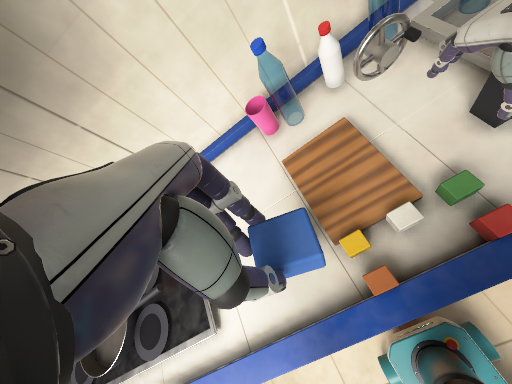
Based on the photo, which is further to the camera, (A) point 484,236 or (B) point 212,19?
(B) point 212,19

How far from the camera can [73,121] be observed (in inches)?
21.55

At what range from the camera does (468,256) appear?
0.366 metres

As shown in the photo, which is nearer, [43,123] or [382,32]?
[382,32]

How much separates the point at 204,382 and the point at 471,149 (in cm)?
79.4

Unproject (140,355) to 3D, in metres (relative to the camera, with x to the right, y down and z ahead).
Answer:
(-0.349, 0.494, 0.641)

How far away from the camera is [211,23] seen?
1.632 ft

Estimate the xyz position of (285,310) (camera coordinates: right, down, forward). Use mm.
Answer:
(71, 286, 513)

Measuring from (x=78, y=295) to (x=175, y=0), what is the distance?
59.4 centimetres

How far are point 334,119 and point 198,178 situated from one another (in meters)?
0.602

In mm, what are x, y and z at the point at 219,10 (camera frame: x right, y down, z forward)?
(-83, -414, 484)

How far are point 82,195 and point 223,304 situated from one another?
2.79 inches

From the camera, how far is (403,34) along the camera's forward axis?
46.5cm

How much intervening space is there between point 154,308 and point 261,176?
540 millimetres

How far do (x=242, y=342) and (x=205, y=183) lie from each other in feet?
1.823

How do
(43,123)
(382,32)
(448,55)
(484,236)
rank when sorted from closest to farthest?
1. (448,55)
2. (484,236)
3. (382,32)
4. (43,123)

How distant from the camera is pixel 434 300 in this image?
36.8 centimetres

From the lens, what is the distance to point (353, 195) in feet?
1.660

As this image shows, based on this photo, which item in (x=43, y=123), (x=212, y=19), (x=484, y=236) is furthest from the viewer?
(x=43, y=123)

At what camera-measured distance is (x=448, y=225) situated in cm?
42.2

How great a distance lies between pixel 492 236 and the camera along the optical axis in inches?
14.30

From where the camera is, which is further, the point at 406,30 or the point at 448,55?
the point at 406,30

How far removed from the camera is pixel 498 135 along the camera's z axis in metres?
0.431
